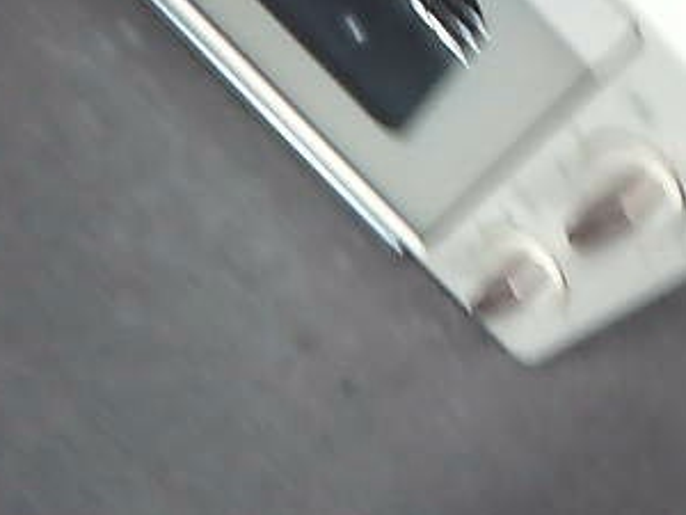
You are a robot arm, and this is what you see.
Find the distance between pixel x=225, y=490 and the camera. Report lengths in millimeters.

Around 391 mm

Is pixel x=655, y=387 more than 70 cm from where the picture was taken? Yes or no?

No

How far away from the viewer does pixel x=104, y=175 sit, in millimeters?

Around 423 mm

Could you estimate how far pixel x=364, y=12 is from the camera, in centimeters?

Around 35.2 cm

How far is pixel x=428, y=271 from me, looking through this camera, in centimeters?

Around 44.8 cm

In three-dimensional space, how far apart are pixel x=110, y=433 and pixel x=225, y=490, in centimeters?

Around 4.6 cm

